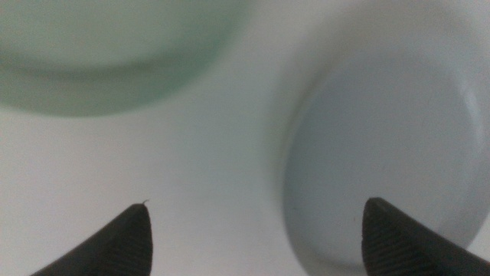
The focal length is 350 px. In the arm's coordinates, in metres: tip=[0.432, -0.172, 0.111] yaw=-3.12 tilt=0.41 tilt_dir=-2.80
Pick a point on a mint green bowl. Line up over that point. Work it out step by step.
Mint green bowl: pixel (107, 54)
Going straight down, the gripper lands at: (189, 156)
Error right in the image ≈ -0.039 m
Error up in the image ≈ 0.060 m
Image right, in the arm's axes = (cos(yaw), sin(yaw)) = (cos(-3.12), sin(-3.12)) = (-1.000, -0.022)
Image up, in the arm's axes = (-sin(yaw), cos(yaw)) = (0.022, -1.000)
Move = error right × image right + error up × image up = -0.039 × (-1.000, -0.022) + 0.060 × (0.022, -1.000) = (0.040, -0.059) m
New position = tip + move = (0.432, -0.172) + (0.040, -0.059) = (0.472, -0.231) m
Length of the move = √(0.040² + (-0.059)²) = 0.071 m
Lined up before moving (within 0.02 m)? 0.071 ≥ 0.02, so no
